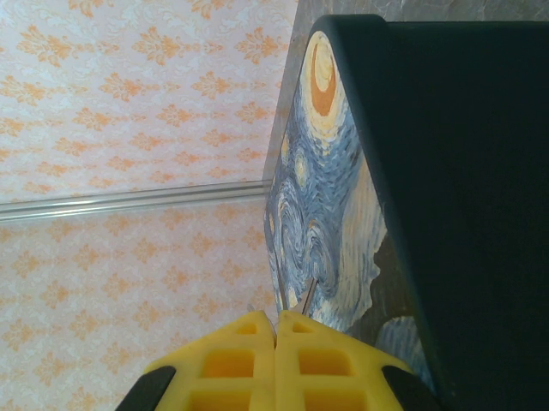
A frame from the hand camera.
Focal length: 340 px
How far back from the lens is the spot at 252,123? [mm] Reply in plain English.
Close to 588 mm.
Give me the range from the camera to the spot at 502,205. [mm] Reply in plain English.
78 mm from the camera.
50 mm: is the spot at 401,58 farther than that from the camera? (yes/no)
Yes
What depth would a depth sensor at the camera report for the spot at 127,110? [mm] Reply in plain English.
I'd say 507 mm.
